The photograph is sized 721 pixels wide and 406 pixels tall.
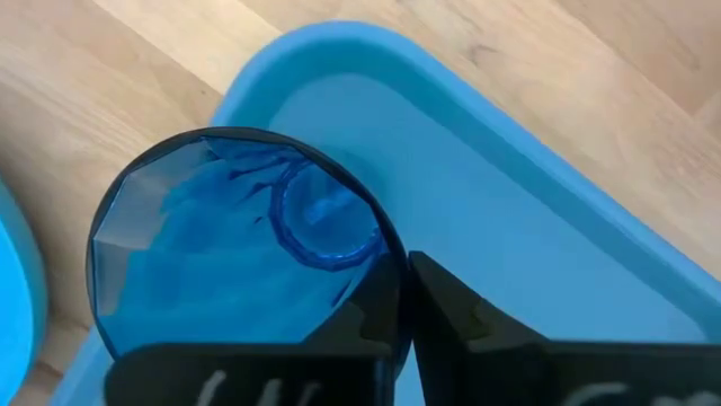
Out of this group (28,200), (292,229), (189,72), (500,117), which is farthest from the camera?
(28,200)

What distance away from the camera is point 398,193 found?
20.9 centimetres

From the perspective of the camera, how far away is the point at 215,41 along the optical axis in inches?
7.69

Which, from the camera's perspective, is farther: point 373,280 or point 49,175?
point 49,175

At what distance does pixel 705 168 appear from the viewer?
7.66 inches

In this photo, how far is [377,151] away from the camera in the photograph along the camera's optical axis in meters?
0.203

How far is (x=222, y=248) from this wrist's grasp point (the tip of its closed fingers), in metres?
0.062

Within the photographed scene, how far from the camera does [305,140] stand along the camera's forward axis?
8.04 inches

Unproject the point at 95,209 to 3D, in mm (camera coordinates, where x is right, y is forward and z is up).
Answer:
(-165, 224, -3)

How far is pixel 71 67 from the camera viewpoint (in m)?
0.204

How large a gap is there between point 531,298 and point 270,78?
0.194 m

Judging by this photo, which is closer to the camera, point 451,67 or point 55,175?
point 451,67

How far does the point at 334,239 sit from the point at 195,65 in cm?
13.5

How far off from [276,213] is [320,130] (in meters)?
0.078

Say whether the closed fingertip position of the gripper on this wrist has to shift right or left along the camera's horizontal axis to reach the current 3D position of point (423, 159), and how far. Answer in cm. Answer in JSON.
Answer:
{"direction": "right", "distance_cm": 2.4}

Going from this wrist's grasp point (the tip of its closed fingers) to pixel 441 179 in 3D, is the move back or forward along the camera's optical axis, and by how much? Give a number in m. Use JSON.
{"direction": "forward", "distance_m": 0.096}

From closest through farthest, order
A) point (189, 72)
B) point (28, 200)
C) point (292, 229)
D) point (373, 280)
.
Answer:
point (373, 280) → point (292, 229) → point (189, 72) → point (28, 200)

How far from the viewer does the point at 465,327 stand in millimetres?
62

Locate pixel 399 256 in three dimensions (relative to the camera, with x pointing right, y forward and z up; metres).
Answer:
(0.011, 0.102, -0.014)

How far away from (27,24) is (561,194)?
12.09 inches

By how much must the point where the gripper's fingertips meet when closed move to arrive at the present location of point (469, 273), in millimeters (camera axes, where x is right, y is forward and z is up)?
(54, 108, -23)

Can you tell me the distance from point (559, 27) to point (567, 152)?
64mm

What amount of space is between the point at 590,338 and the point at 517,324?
8.08 inches

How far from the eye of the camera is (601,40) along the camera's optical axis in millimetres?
183

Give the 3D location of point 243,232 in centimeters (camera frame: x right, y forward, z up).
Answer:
(-4.3, 13.3, -1.0)

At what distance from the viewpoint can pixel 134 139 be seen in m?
0.212

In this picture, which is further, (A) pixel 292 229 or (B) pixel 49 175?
(B) pixel 49 175
